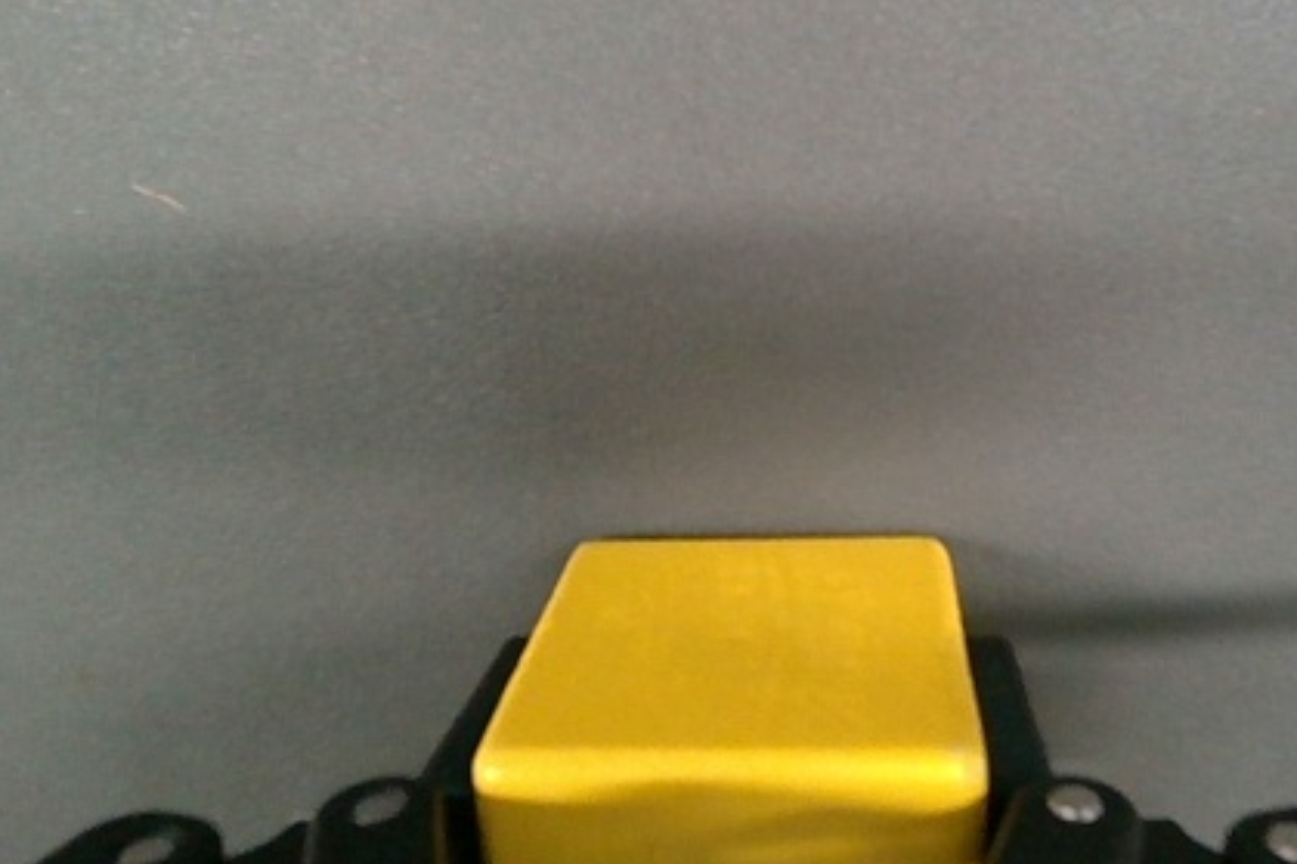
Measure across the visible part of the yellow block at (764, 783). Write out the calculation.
Actual size ~ 4.9 cm
Edge pixels: (475, 783), (989, 783)
Apparent size = 989 - 475 = 514 px
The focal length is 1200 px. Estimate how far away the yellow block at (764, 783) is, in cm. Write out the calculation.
Depth = focal length * actual size / apparent size = 1200 * 4.9 / 514 = 11.4 cm
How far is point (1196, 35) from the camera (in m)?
0.143
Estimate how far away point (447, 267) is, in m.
0.151
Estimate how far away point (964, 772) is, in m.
0.115
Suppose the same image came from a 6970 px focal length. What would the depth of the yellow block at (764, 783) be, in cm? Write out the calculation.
Depth = focal length * actual size / apparent size = 6970 * 4.9 / 514 = 66.4 cm
